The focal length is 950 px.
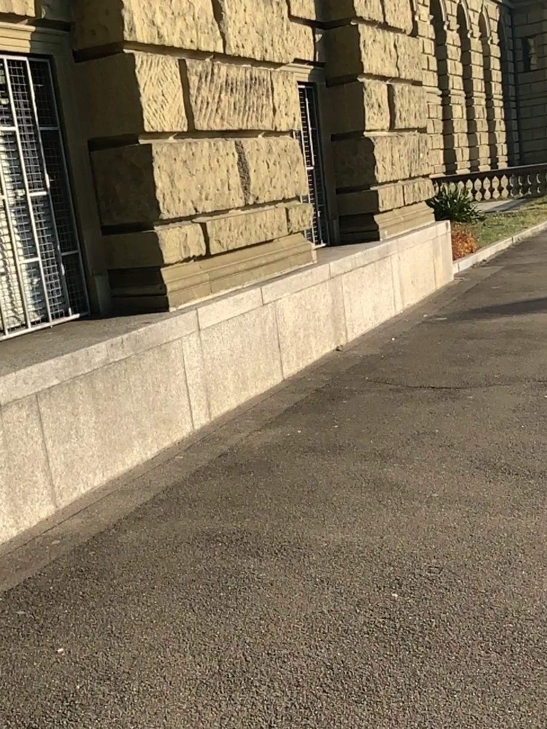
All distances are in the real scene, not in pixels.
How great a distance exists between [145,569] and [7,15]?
3100mm

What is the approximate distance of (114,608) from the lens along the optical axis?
3.35 meters

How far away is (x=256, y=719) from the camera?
2600 millimetres

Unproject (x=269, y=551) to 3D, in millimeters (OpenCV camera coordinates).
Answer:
(-15, 750, 3779)

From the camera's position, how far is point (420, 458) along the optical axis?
475 centimetres

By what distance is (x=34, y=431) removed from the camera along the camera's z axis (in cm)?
428

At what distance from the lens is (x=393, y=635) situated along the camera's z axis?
9.86 feet

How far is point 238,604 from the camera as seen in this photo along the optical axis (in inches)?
131

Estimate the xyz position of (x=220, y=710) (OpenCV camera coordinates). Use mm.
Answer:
(-149, 984, 2657)

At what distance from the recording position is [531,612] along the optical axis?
307cm

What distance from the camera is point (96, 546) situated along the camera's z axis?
394 centimetres

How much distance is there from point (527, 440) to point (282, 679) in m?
2.46

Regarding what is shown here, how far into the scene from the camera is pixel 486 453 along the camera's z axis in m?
4.71

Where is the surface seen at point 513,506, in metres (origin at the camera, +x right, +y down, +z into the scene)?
(1.01, 0.60, 3.99)
